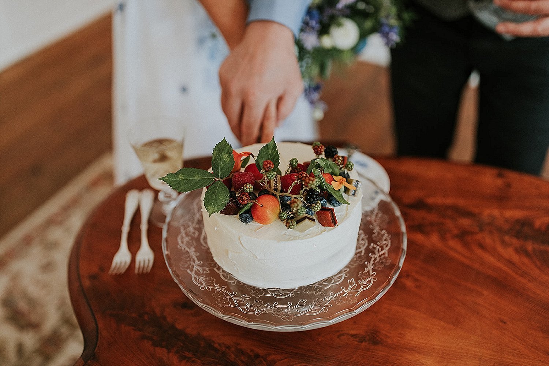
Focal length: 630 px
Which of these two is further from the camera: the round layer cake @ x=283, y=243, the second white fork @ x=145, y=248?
The second white fork.
